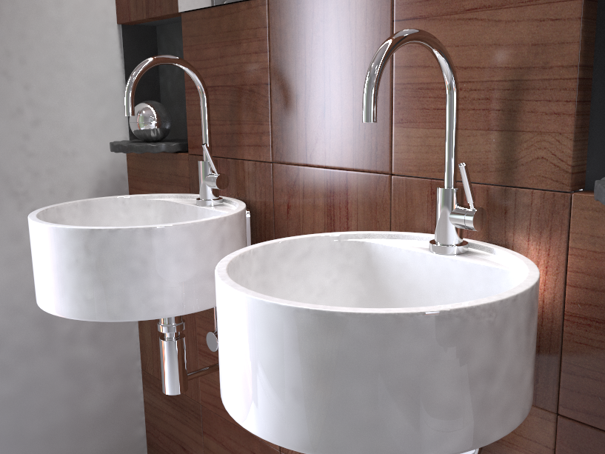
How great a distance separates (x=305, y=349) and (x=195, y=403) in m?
1.10

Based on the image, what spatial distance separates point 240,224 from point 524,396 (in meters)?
0.68

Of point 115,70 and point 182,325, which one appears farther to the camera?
point 115,70

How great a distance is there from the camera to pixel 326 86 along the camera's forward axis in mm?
1178

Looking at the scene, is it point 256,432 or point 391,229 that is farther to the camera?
point 391,229

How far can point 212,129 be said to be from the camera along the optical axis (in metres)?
1.47

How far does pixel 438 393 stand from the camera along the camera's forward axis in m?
0.68

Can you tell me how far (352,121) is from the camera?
1140mm

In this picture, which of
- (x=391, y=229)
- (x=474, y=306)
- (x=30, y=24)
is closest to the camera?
(x=474, y=306)

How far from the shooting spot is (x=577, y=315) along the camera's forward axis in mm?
872

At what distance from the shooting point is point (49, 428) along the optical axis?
5.76 feet

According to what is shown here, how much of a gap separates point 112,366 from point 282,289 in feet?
3.34

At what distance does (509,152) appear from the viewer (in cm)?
92

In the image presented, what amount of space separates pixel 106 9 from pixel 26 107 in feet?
1.08

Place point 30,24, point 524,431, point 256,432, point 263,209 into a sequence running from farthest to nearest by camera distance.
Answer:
point 30,24 > point 263,209 > point 524,431 > point 256,432

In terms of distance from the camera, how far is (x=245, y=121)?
1374mm

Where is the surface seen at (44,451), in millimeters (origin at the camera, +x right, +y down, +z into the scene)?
(-679, 590, 1754)

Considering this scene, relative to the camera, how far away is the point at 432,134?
101cm

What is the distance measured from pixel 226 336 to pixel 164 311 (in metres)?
0.41

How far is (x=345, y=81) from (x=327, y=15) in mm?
121

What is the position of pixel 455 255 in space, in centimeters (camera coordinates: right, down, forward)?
(22, 4, 93)

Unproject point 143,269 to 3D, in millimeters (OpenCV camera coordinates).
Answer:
(-274, 73, 1143)
